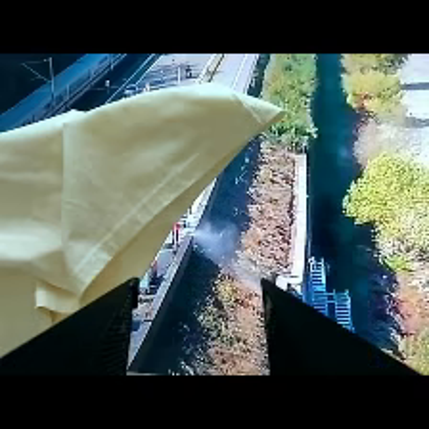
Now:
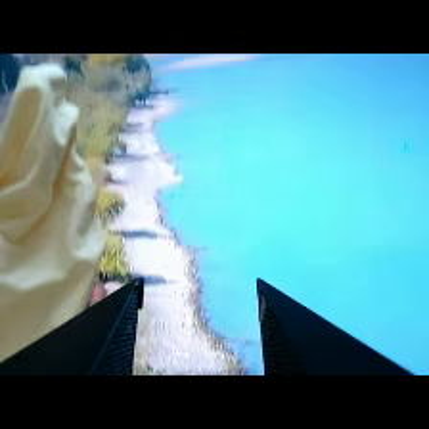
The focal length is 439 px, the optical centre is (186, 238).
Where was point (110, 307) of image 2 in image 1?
on the gripper
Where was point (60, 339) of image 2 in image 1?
on the gripper
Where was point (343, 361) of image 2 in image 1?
on the gripper
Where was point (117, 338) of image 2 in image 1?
on the gripper
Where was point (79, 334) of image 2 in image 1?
on the gripper
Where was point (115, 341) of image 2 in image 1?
on the gripper
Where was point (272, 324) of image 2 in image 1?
on the gripper
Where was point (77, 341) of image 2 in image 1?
on the gripper
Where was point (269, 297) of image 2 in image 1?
on the gripper
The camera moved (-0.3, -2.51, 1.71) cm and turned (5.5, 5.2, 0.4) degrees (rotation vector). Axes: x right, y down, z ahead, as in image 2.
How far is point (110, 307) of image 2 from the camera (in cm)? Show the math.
Match in image 1: it moves with the camera, so can't triangulate
Depth ≈ 14.1 cm
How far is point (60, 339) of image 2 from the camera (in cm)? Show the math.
Match in image 1: it moves with the camera, so can't triangulate
Depth ≈ 12.1 cm
